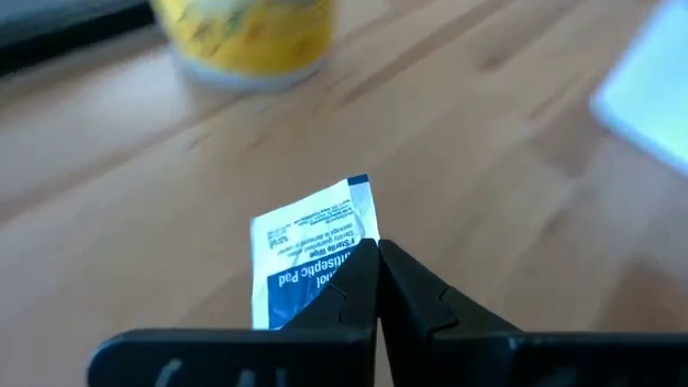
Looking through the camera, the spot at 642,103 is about 22 centimeters away.
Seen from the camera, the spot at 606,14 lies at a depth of 36 centimeters.
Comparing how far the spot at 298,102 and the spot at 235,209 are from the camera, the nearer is the spot at 235,209.
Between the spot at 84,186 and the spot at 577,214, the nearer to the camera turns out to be the spot at 84,186.
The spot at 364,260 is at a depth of 9 centimeters.
